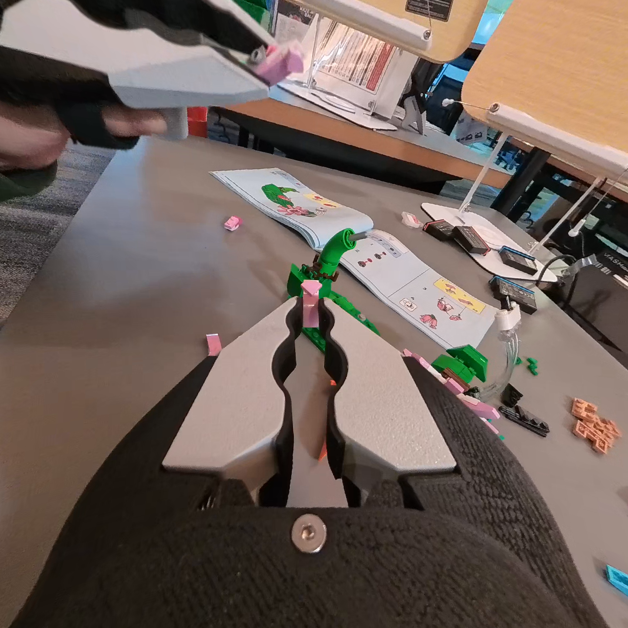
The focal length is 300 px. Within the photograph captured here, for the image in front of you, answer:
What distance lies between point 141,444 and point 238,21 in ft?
0.549

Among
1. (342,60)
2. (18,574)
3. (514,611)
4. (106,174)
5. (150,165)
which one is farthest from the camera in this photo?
(342,60)

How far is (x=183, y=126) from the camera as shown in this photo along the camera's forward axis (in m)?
0.167

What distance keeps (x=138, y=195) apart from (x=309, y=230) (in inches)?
7.23

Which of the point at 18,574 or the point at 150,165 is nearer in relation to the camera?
the point at 18,574

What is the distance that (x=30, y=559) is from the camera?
0.355ft

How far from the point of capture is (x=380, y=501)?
56mm

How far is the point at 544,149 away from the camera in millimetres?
434

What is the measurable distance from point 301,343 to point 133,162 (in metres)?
0.321

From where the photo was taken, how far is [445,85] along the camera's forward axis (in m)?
3.531

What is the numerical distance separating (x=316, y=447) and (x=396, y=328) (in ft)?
0.478

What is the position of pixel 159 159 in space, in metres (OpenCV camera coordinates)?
(-0.201, -0.199, 0.393)

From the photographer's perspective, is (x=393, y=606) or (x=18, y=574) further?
(x=18, y=574)

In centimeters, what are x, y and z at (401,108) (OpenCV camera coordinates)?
(20.5, -47.7, 72.1)

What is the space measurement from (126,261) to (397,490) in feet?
0.851

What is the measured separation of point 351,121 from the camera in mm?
542

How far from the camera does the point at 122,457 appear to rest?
2.54 inches

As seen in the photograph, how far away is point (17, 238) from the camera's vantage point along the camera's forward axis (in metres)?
1.161

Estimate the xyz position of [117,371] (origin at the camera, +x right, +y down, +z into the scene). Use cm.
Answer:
(-11.5, 3.4, 17.2)

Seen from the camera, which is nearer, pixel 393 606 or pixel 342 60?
pixel 393 606

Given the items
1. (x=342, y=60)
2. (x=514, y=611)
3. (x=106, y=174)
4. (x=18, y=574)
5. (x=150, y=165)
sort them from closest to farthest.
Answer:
1. (x=514, y=611)
2. (x=18, y=574)
3. (x=106, y=174)
4. (x=150, y=165)
5. (x=342, y=60)

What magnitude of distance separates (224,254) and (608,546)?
35.2 centimetres

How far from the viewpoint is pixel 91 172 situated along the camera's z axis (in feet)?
5.544
